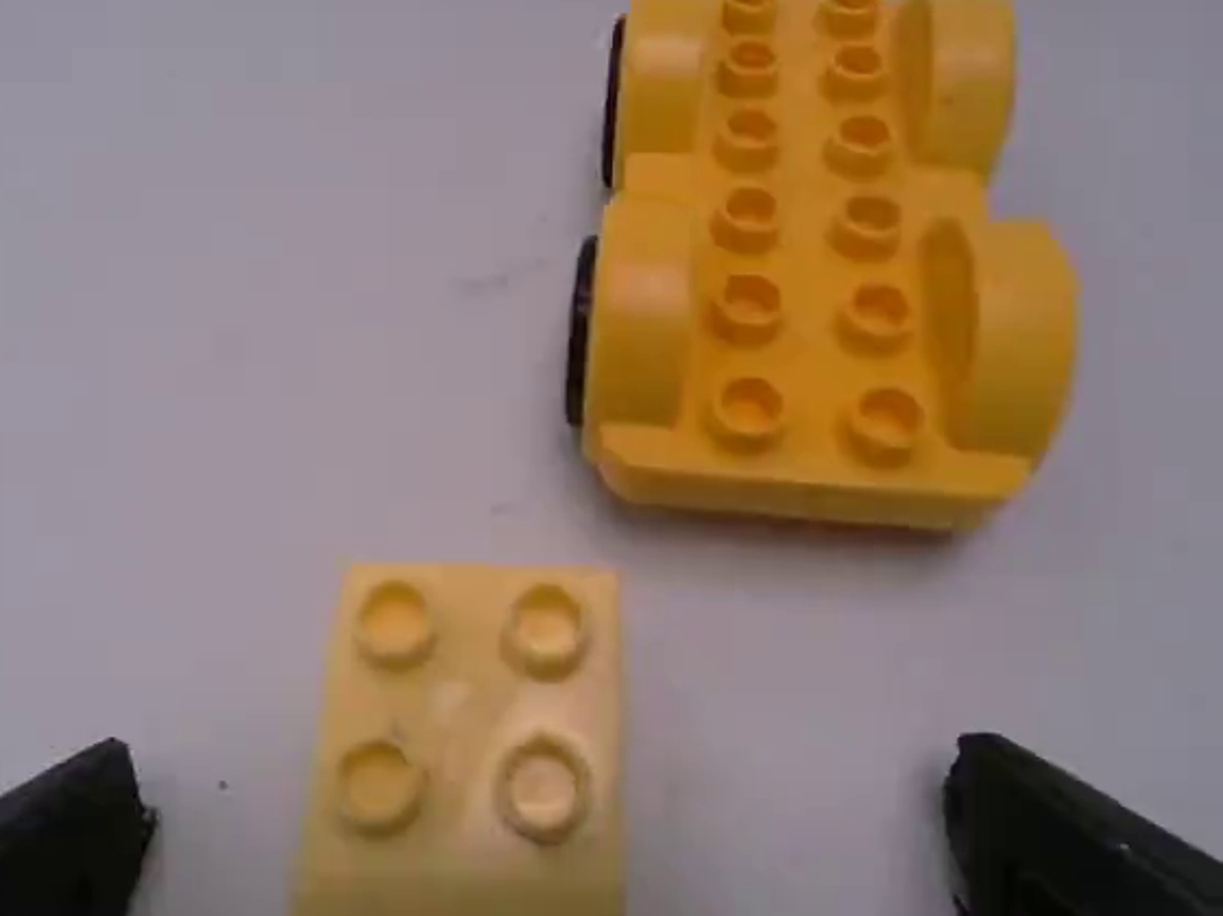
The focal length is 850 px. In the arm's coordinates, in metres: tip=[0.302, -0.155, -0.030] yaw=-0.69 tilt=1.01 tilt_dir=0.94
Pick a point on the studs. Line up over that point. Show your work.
Studs: at (546, 788)
Going straight down, the gripper lands at: (548, 783)
Gap right in the picture ≈ 0.001 m
Gap up in the picture ≈ -0.004 m
Picture right, in the arm's axes = (cos(yaw), sin(yaw)) = (cos(-0.69), sin(-0.69)) = (0.771, -0.637)
Picture up, in the arm's axes = (-sin(yaw), cos(yaw)) = (0.637, 0.771)
Move = gap right · picture right + gap up · picture up = 0.001 · (0.771, -0.637) + (-0.004) · (0.637, 0.771) = (-0.002, -0.004) m
New position = tip + move = (0.302, -0.155) + (-0.002, -0.004) = (0.300, -0.159) m
Length of the move = √((-0.002)² + (-0.004)²) = 0.004 m
Lined up to begin with (within 0.02 m)? 0.004 < 0.02, so yes
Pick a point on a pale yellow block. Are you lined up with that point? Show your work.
Pale yellow block: at (463, 912)
Going straight down, the gripper lands at: (548, 783)
Gap right in the picture ≈ -0.006 m
Gap up in the picture ≈ -0.015 m
Picture right, in the arm's axes = (cos(yaw), sin(yaw)) = (cos(-0.69), sin(-0.69)) = (0.771, -0.637)
Picture up, in the arm's axes = (-sin(yaw), cos(yaw)) = (0.637, 0.771)
Move = gap right · picture right + gap up · picture up = -0.006 · (0.771, -0.637) + (-0.015) · (0.637, 0.771) = (-0.014, -0.008) m
New position = tip + move = (0.302, -0.155) + (-0.014, -0.008) = (0.288, -0.163) m
Length of the move = √((-0.014)² + (-0.008)²) = 0.016 m
Lined up (within 0.02 m)? 0.016 < 0.02, so yes
